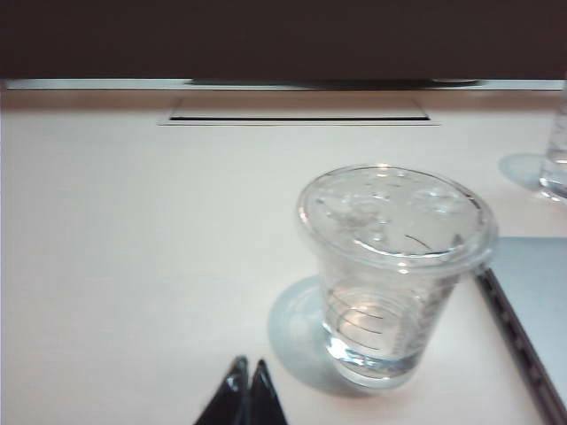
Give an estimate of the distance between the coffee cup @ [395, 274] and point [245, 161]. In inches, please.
~13.3 inches.

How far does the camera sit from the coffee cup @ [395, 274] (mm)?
~171 millimeters.

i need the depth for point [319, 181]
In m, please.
~0.211 meters.

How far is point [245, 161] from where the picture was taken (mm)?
~482 millimeters.

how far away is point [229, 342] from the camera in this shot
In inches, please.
~10.4 inches.

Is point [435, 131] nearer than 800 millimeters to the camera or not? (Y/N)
Y.

